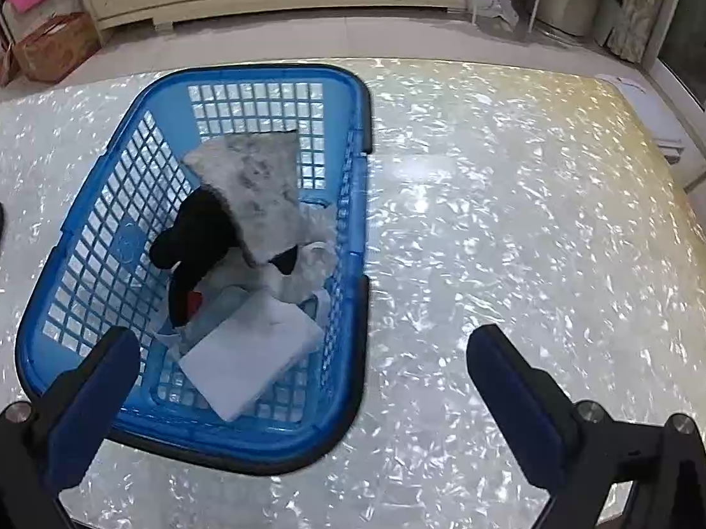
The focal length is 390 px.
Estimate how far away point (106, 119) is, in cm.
49.4
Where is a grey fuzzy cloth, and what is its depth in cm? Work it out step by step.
Position in the image: (250, 170)
Edges: (231, 134), (298, 237)
Size in the image = sqrt((298 - 231)**2 + (237 - 134)**2) = 123 px
True size ~ 8.9 cm
Depth = focal length * true size / size in the image = 390 * 8.9 / 123 = 28.2 cm
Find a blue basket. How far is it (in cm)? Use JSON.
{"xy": [98, 280], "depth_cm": 22.9}
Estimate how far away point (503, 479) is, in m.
0.208
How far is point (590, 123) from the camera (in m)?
0.421
